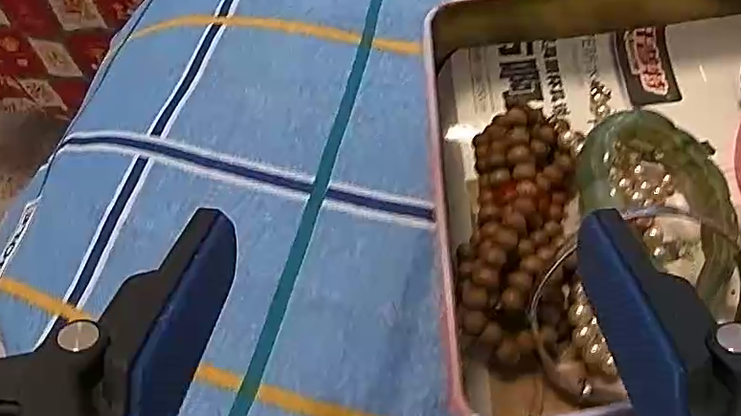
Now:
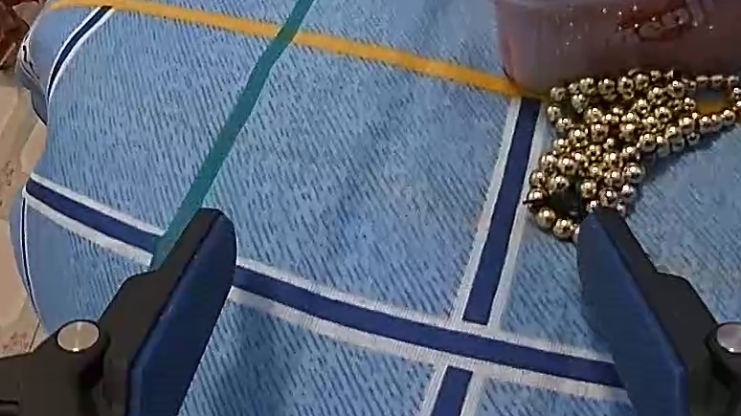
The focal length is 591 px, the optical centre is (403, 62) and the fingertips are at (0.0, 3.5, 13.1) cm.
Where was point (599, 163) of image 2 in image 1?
out of view
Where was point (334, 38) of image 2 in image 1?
[298, 396]
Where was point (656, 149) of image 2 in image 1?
out of view
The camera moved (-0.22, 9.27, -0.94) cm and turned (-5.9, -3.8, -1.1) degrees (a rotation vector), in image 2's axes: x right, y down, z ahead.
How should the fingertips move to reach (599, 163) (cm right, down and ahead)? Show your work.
Same point in image 1: out of view, so can't triangulate
Depth ≈ 13.7 cm
Right of the camera ≈ 4.8 cm
Down from the camera ≈ 2.5 cm
From the fingertips = (right, down, depth) − fingertips = (4.8, 2.5, 13.7) − (0.0, 3.5, 13.1) = (4.8, -1.0, 0.6) cm
Would closing now pinch that exact spot? maybe
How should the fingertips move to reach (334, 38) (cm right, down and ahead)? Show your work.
Same point in image 1: (298, 396)
Lens distortion: too large to triangulate
Depth ≈ 18.0 cm
Right of the camera = (x − centre x) × depth / focal length = (334 − 403) × 18.0 / 591 = -2.1 cm
Down from the camera = (y − centre y) × depth / focal length = (38 − 62) × 18.0 / 591 = -0.7 cm
From the fingertips = (right, down, depth) − fingertips = (-2.1, -0.7, 18.0) − (0.0, 3.5, 13.1) = (-2.1, -4.2, 4.9) cm
Would closing now pinch that exact spot? no
